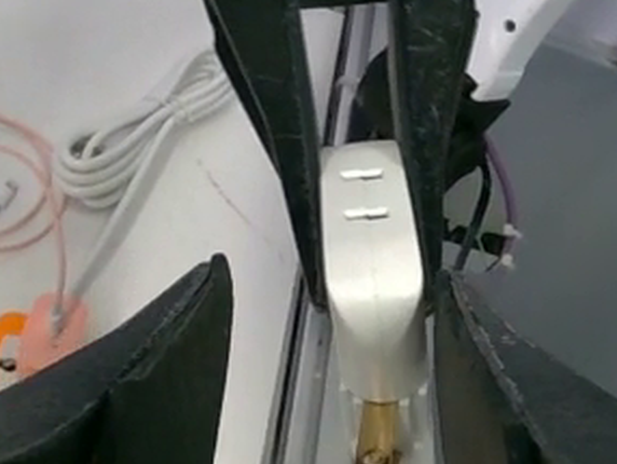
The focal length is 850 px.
How far does point [169, 188] lie from the point of view of this shot, in centimeters? Tell me briefly.
59.4 cm, roughly.
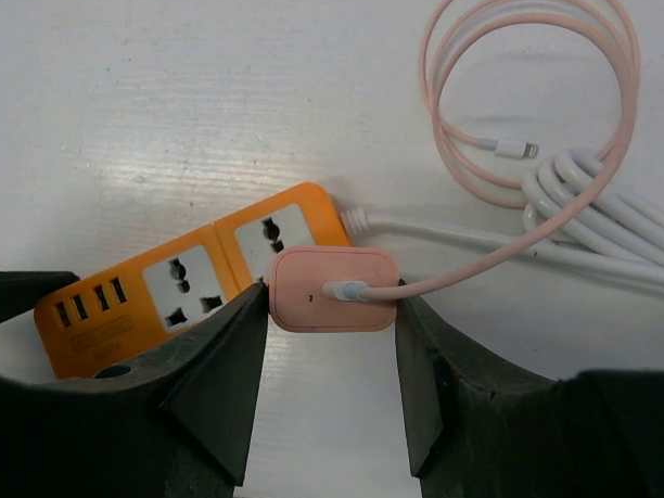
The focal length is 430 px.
How far does point [510, 369] lie from the point of view of this shot, in centimeters? Tell me briefly.
7.8 cm, roughly.
